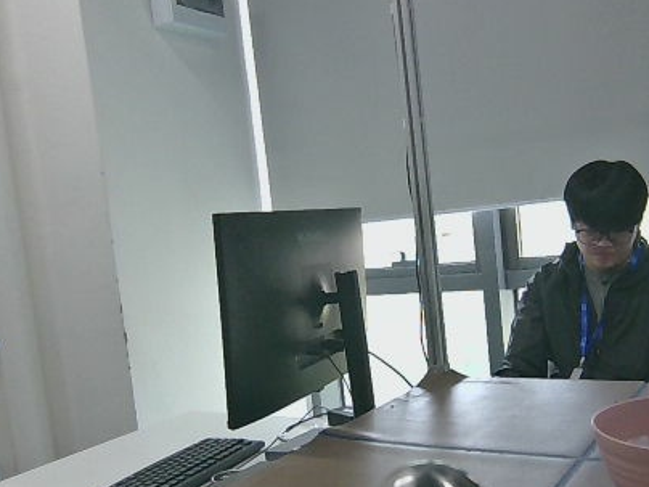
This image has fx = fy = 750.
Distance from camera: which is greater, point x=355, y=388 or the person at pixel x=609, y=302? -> the person at pixel x=609, y=302
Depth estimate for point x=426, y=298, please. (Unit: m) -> approximately 1.415 m
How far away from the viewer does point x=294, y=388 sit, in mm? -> approximately 1238 mm
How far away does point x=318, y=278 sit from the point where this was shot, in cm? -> approximately 133.1 cm
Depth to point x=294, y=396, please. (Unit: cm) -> approximately 123.7 cm
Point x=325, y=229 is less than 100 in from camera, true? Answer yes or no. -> yes
